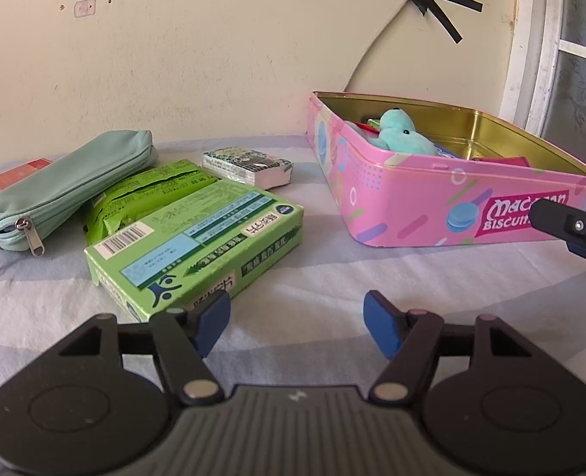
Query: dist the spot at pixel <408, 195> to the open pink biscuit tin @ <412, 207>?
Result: 1.0 centimetres
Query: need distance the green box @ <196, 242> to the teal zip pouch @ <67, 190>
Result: 13.1 centimetres
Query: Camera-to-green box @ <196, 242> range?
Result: 17.7 centimetres
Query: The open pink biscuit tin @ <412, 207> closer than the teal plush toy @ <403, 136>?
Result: yep
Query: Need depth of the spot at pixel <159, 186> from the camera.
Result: 24.2 centimetres
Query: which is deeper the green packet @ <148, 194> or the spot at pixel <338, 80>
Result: the spot at pixel <338, 80>
